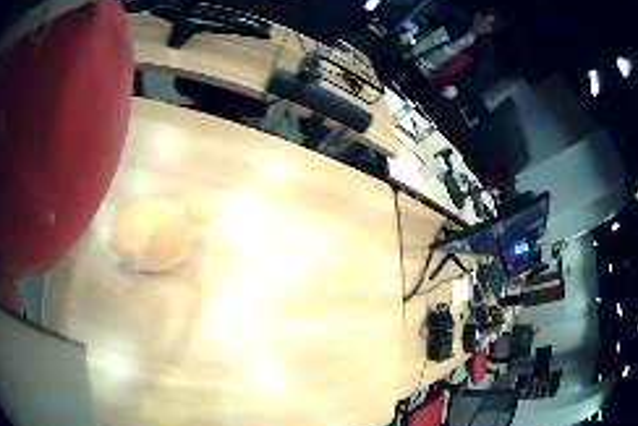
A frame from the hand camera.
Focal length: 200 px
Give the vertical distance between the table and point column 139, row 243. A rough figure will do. 105 millimeters
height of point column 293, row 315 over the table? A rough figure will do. 0 millimeters
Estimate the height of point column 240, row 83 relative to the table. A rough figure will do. 68 millimeters
